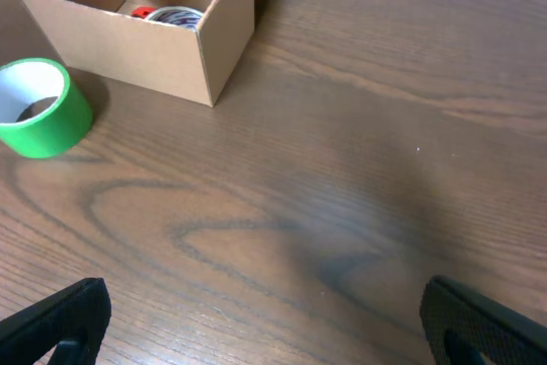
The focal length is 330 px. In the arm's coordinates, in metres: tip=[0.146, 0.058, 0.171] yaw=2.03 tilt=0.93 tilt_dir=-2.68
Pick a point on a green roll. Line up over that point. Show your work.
Green roll: at (30, 80)
Where the gripper would land: (265, 339)
Offset right in the image ~ -0.245 m
Offset up in the image ~ 0.238 m
Image right, in the arm's axes = (cos(yaw), sin(yaw)) = (cos(2.03), sin(2.03)) = (-0.443, 0.896)
Image up, in the arm's axes = (-sin(yaw), cos(yaw)) = (-0.896, -0.443)
Move = offset right * image right + offset up * image up = -0.245 * (-0.443, 0.896) + 0.238 * (-0.896, -0.443) = (-0.105, -0.325) m
Goal = tip + move = (0.146, 0.058) + (-0.105, -0.325) = (0.041, -0.267) m
Distance to move = sqrt((-0.105)**2 + (-0.325)**2) = 0.342 m
Lined up already (within 0.02 m)? 0.342 >= 0.02, so no
